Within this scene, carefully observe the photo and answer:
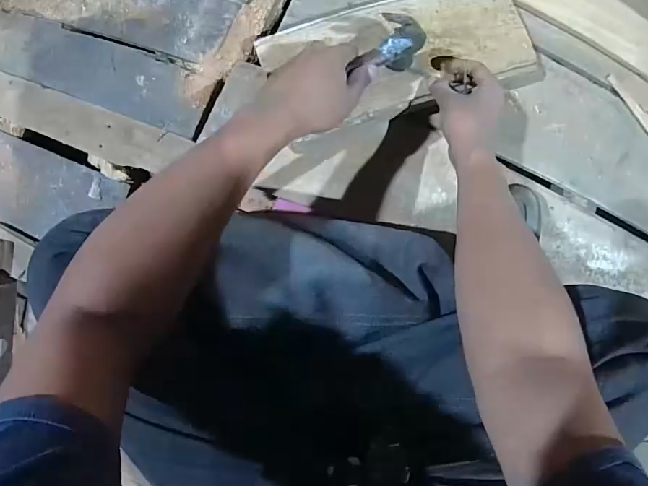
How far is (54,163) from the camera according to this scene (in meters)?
0.567

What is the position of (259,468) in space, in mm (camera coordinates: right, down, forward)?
(-62, 206, 367)

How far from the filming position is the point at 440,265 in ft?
1.435

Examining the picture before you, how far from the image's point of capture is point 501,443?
260 mm

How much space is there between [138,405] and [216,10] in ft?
1.659

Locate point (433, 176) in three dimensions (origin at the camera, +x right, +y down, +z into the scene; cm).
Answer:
(14.2, -8.6, 56.0)

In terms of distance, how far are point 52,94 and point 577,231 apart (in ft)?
2.614

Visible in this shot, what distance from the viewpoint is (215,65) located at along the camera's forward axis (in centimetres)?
55.5

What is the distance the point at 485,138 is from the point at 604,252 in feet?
1.047

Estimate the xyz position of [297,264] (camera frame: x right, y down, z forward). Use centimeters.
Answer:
(-2.5, 2.0, 41.6)

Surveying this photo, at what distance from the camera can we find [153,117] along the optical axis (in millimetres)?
546

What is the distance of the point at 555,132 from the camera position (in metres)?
0.563

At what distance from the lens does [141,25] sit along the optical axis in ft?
1.808

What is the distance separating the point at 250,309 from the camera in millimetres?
393

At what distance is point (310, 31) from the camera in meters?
0.493
